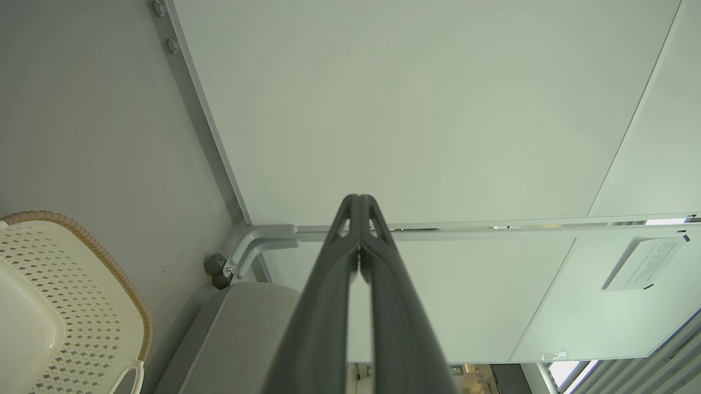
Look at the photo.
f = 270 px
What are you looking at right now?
I see large white panels on a metal frame with a caster, a cream perforated basket on a grey floor, a rounded grey object, and my gripper in the middle.
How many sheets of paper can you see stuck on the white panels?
There is one sheet of paper.
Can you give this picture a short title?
Basket Beside White Panels
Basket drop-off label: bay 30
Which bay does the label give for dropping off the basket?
Bay 30
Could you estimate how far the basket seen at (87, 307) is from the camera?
Around 40 centimetres.
